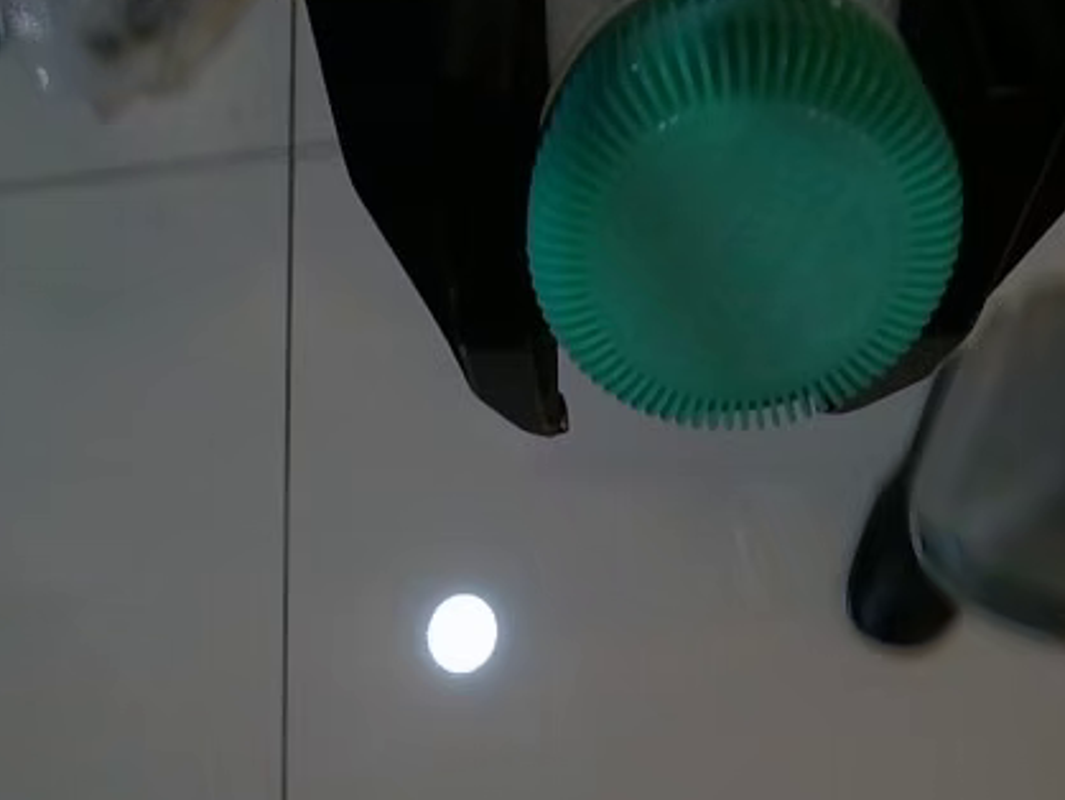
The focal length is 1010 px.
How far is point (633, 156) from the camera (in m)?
0.067
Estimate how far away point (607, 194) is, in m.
0.068
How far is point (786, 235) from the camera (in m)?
0.070
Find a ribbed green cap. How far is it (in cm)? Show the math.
Position in the image: (745, 194)
Endpoints: (531, 196), (961, 196)
Apparent size = 961 - 531 = 430 px
Physical size ≈ 3.0 cm
Depth = focal length · physical size / apparent size = 1010 · 3.0 / 430 = 7.0 cm
